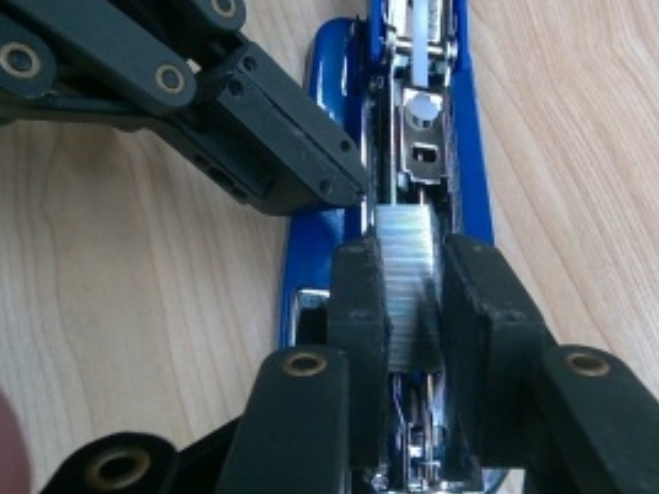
(1) Say which is more distant from the camera: the point at (554, 33) or the point at (168, 409). Tell me briefly.
Solution: Looks like the point at (554, 33).
(2) Range to the point at (212, 421), in mm? Tell me briefly.
Solution: Roughly 126 mm from the viewpoint.
(3) Could you estimate how far the point at (244, 138) is from the camera, in mm? Tell me briefly.
Solution: It's roughly 102 mm from the lens.
(4) What's the as-the-crow-flies distance from the point at (242, 146) to the point at (343, 35), in mm? Tell me briefly.
Solution: Roughly 68 mm.
(5) camera to the point at (343, 35) longer than camera to the point at (404, 296)?
Solution: yes
(6) Give me the depth of the point at (242, 146). I need it in mm. Tell me briefly.
Solution: Its depth is about 104 mm.
(7) In the actual world, the point at (168, 409) is how far from the point at (554, 33), in mm? Tell me briefly.
Solution: roughly 173 mm
